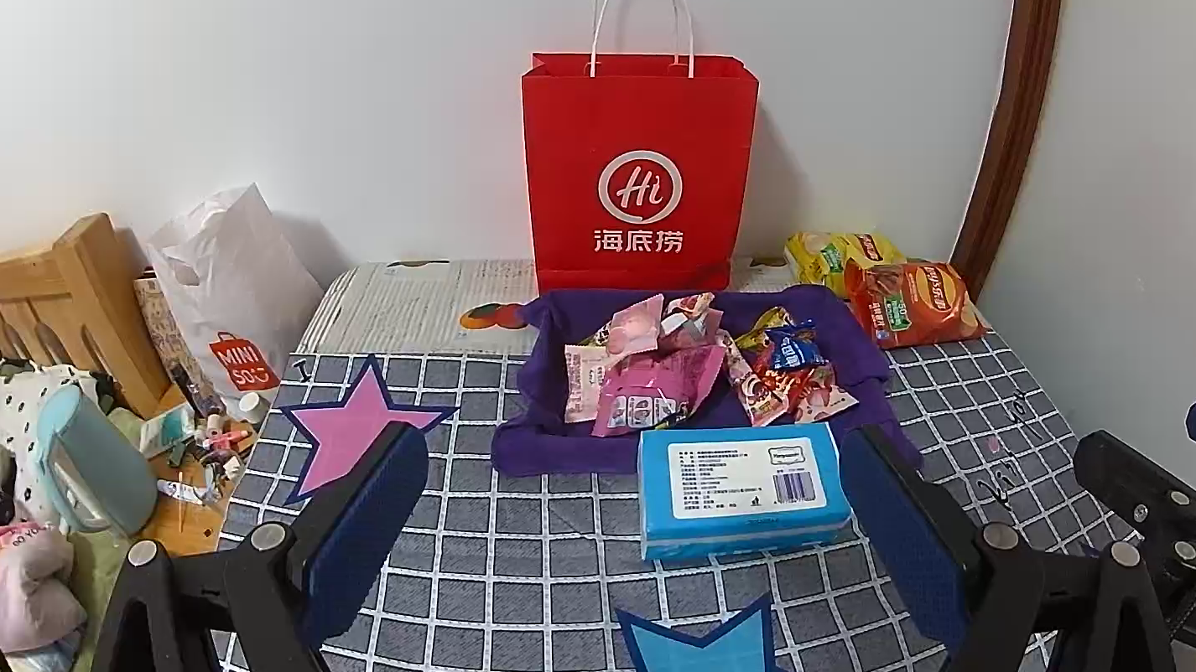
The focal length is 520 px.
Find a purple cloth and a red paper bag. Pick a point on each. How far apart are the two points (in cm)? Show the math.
Purple cloth: pixel (852, 335), depth ≈ 51.5 cm
Red paper bag: pixel (639, 178), depth ≈ 50.6 cm
Offset across the image ≈ 27.9 cm
Depth offset = 51.5 - 50.6 = 0.9 cm
Total distance = sqrt(offset across the image^2 + depth offset^2) = sqrt(27.9^2 + 0.9^2) = 27.9 cm
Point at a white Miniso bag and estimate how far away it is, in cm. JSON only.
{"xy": [232, 296], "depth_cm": 47.6}
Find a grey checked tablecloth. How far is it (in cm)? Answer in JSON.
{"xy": [491, 581], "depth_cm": 32.4}
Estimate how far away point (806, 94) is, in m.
0.60
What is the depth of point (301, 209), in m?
0.59
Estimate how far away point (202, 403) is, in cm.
57.4
